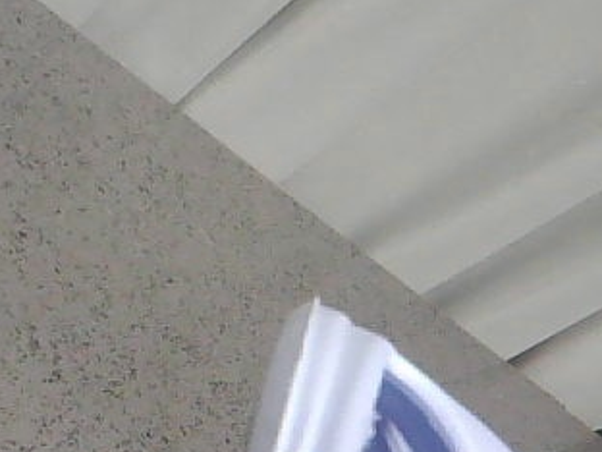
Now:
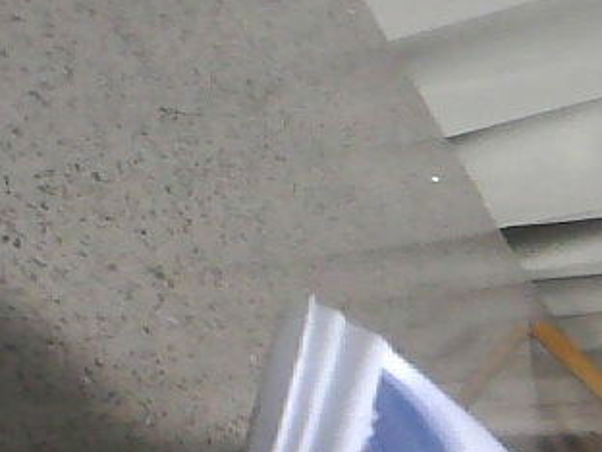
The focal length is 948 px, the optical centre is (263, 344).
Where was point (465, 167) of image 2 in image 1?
[537, 383]
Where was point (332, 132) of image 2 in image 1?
hidden
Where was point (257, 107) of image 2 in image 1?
hidden
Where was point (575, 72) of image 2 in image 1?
[592, 280]
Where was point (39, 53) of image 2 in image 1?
[105, 363]
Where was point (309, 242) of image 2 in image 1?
out of view
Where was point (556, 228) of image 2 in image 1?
out of view
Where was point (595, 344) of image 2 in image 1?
out of view
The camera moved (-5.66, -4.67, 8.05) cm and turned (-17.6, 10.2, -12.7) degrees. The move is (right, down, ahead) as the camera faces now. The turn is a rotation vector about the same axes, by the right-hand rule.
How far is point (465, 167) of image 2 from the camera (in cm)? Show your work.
Match in image 1: (537, 383)
Lens distortion: small
With the camera's turn undone = (537, 383) rotated by (17.6, -10.2, 12.7) degrees = (383, 133)
Disparity in x = 383 - 465 = -82 px
Pixels from centre = 383 - 263 = 120 px
Depth = (focal length * move right - pixels from centre * move ahead) / disparity = (948 * (-5.66) - 120 * 8.05) / (-82) = (-5365.68 - 966) / (-82) = -6331.68 / (-82) = 77.2 cm
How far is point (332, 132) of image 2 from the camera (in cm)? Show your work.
Match in image 1: hidden, so can't triangulate
Depth ~ 51.4 cm
